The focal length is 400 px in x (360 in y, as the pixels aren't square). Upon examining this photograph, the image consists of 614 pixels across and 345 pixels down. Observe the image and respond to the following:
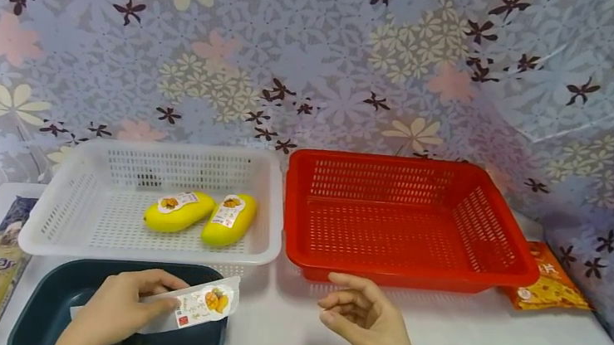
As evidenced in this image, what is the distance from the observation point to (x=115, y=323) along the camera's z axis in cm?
37.4

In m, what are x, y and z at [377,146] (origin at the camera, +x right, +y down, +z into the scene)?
(0.121, -0.050, 0.716)

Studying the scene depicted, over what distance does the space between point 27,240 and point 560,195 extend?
0.788 m

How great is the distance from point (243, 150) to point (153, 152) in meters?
0.161

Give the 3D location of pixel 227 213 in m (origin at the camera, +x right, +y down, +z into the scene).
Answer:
(-0.128, 0.073, 0.637)

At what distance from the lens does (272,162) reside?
2.255 ft

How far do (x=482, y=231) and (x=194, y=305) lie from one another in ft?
1.592

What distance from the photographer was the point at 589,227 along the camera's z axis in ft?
2.278

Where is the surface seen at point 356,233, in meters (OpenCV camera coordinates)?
(0.087, 0.120, 0.727)

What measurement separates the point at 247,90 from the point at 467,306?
49.2 centimetres

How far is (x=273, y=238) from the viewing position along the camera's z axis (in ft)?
1.855

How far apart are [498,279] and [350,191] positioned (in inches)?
11.05

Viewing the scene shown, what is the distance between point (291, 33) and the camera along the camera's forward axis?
0.530 m

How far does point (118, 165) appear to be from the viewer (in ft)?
2.297

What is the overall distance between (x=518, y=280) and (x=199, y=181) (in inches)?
21.16

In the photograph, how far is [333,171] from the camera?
73.9 cm

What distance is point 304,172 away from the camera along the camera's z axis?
2.315 ft

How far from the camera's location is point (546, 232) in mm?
772
